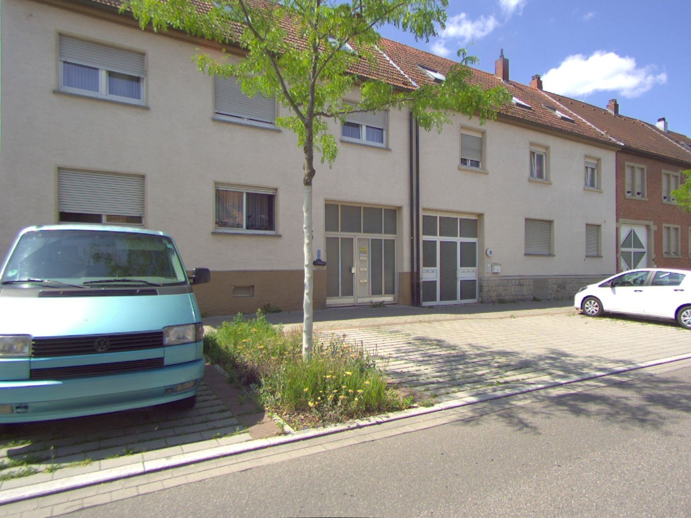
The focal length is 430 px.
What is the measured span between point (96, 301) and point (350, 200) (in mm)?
10236

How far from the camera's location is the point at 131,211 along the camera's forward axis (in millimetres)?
10071

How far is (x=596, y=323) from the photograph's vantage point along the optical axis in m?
11.1

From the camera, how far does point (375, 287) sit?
14025 mm

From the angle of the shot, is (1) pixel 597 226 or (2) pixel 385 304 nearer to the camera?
(2) pixel 385 304

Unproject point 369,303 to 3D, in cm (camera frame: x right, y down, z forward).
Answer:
(75, 135, 1359)

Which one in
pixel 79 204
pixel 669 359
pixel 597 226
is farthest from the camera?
pixel 597 226

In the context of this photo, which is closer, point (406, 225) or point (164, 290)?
point (164, 290)

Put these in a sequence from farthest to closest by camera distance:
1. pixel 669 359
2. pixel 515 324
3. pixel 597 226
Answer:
1. pixel 597 226
2. pixel 515 324
3. pixel 669 359

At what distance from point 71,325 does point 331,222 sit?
10.1 meters

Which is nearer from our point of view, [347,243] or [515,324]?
[515,324]

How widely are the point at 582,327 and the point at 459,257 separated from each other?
737 cm

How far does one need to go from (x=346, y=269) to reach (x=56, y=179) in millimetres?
7874

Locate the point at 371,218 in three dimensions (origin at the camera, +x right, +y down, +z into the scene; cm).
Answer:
(84, -129, 1407)

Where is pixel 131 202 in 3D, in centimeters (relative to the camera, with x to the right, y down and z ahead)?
(-511, -130, 1005)

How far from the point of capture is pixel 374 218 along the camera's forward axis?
14072mm

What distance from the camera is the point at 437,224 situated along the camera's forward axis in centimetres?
1576

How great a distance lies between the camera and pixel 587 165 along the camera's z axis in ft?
70.2

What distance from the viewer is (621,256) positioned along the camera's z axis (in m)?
22.6

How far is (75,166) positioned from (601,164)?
22.2m

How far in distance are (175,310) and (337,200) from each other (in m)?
9.72

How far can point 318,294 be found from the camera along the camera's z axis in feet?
41.1

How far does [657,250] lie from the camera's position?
948 inches
